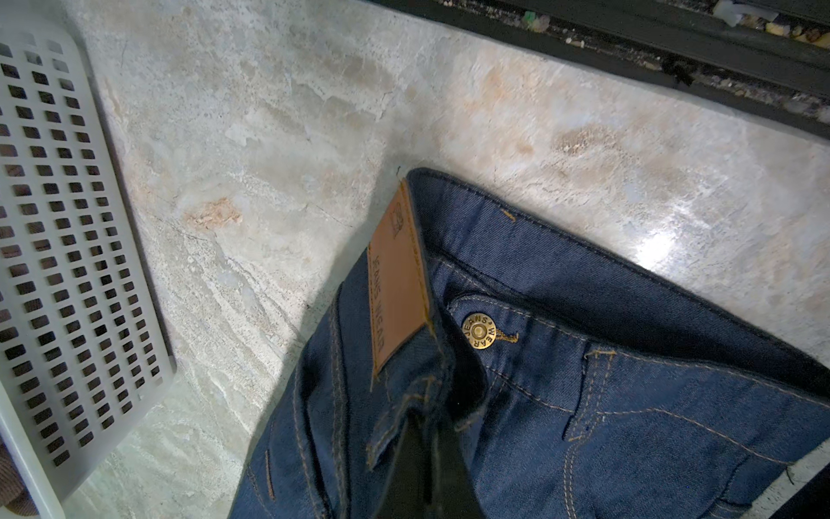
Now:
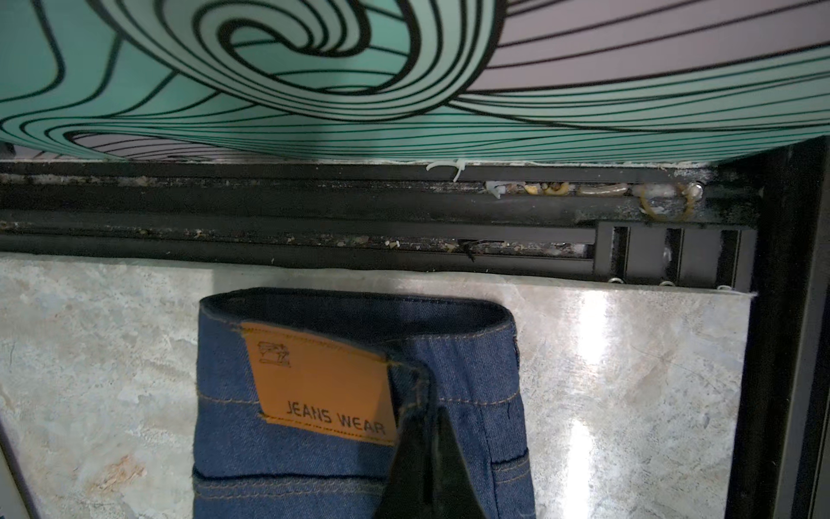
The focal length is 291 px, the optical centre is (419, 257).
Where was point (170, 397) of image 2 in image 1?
[280, 149]
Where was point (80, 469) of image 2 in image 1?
[180, 197]
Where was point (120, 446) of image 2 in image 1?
[221, 186]
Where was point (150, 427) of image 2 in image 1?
[253, 176]
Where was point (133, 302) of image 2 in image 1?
[259, 23]
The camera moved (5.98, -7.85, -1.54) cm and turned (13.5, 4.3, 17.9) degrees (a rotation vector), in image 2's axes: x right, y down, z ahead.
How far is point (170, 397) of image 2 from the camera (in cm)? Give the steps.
In image 1: (280, 149)
Lens distortion: small, but non-square pixels can throw off triangulation
Depth by eye ≈ 20.1 cm
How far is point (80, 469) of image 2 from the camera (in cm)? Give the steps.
In image 1: (180, 197)
Lens distortion: small, but non-square pixels can throw off triangulation
Depth by eye ≈ 21.3 cm
